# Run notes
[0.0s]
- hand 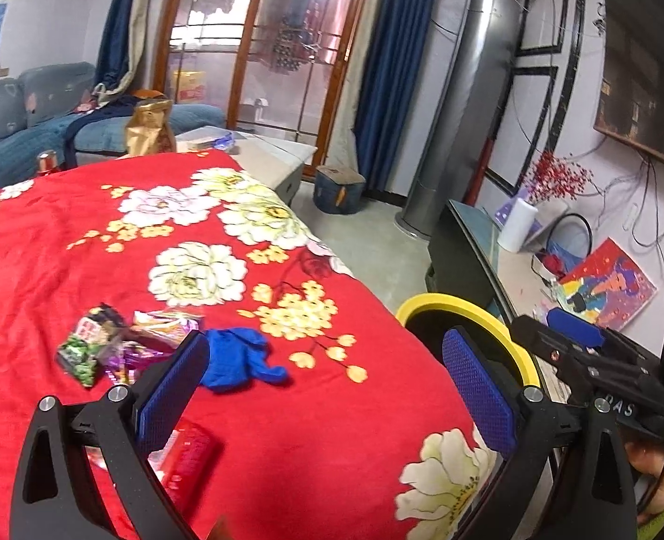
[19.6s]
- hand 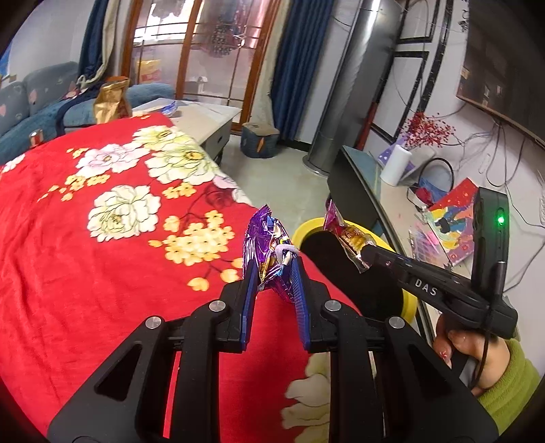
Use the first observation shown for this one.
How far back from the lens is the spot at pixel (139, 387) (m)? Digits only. 0.069
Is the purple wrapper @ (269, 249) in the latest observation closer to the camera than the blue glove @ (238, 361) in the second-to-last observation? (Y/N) Y
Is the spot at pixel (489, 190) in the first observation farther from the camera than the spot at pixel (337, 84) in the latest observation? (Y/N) Y
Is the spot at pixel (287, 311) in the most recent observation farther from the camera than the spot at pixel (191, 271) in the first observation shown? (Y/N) N
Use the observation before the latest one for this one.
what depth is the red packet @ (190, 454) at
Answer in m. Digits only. 0.137
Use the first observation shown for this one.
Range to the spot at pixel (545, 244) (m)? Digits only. 0.947
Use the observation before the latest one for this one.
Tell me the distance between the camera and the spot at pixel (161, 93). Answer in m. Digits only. 1.793
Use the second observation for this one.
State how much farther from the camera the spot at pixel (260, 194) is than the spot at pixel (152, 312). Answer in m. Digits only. 1.200
